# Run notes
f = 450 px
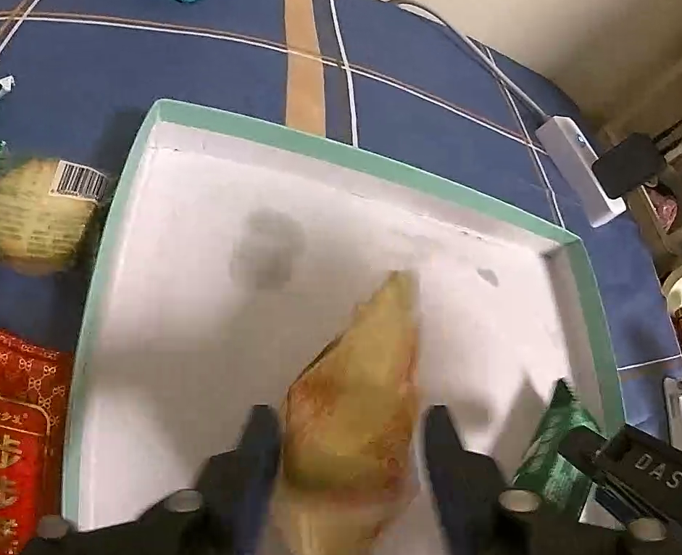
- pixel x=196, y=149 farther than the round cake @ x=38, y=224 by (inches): 2.4
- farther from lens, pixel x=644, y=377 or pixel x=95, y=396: pixel x=644, y=377
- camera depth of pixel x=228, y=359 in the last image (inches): 6.9
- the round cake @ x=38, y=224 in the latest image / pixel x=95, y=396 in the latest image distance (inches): 2.8
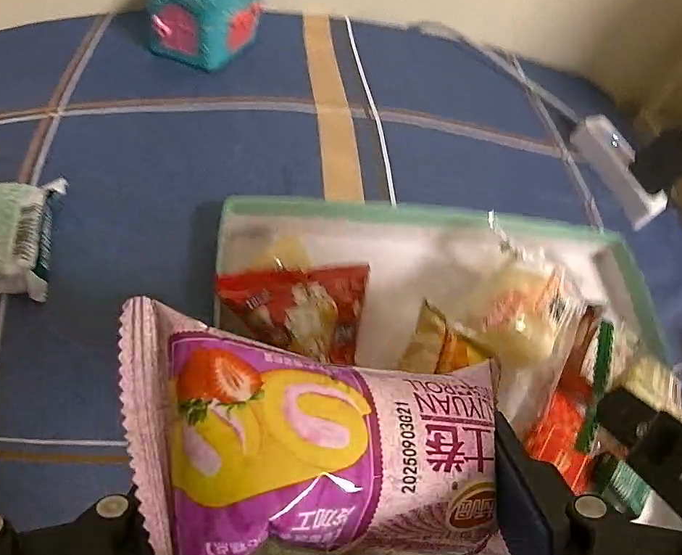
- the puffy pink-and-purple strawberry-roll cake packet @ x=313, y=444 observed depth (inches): 3.0
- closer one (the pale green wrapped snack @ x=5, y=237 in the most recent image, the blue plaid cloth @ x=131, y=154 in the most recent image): pale green wrapped snack
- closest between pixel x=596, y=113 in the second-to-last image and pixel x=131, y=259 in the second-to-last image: pixel x=131, y=259 in the second-to-last image
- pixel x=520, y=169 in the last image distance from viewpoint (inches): 13.5
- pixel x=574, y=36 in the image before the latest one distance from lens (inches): 17.6
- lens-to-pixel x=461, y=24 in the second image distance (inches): 16.7
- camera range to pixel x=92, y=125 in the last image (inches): 10.3
